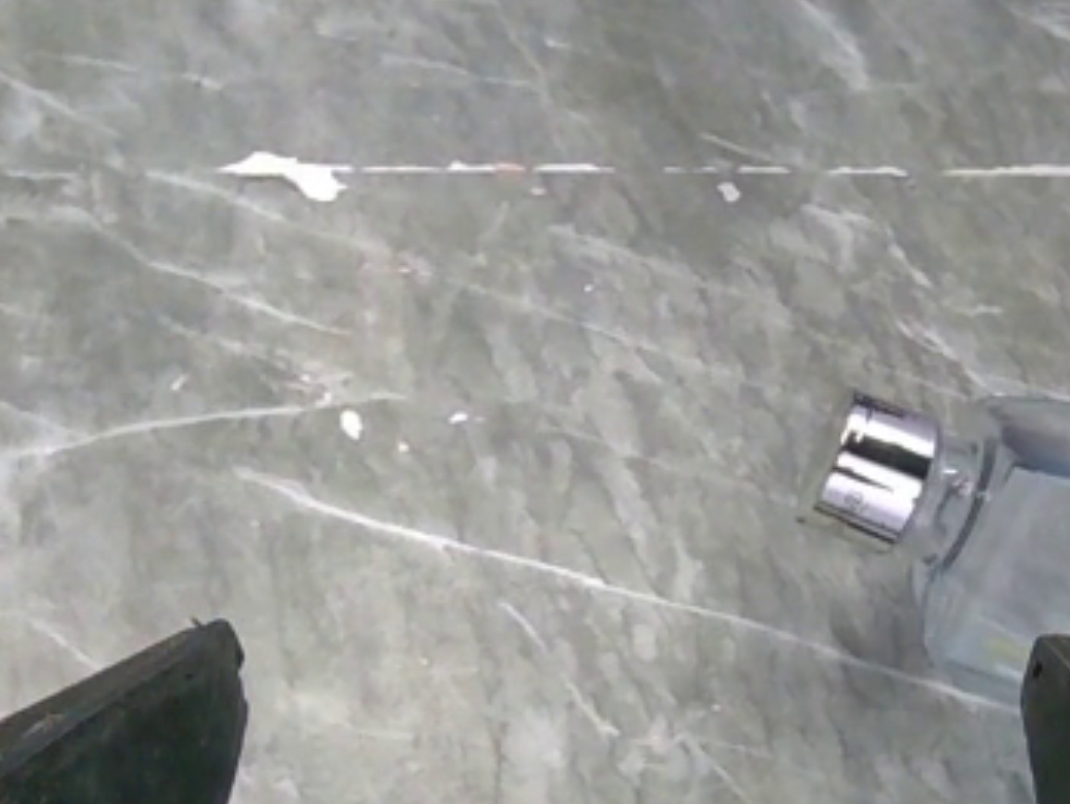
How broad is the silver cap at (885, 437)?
0.9 in.

